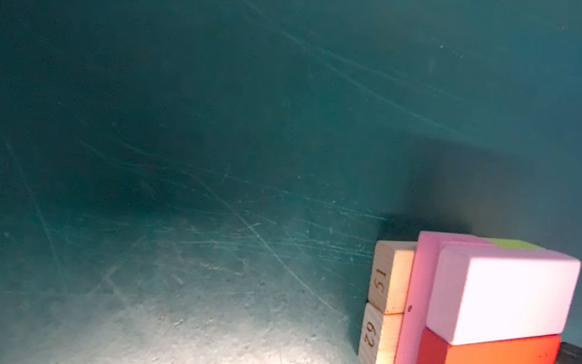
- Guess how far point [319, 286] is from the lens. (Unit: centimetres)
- 15.5 centimetres
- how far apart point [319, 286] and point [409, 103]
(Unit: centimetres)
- 7.5 centimetres
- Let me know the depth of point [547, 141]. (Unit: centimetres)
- 18.3 centimetres
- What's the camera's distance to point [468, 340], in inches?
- 5.0 inches
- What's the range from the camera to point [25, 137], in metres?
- 0.120 metres
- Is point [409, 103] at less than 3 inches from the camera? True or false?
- false
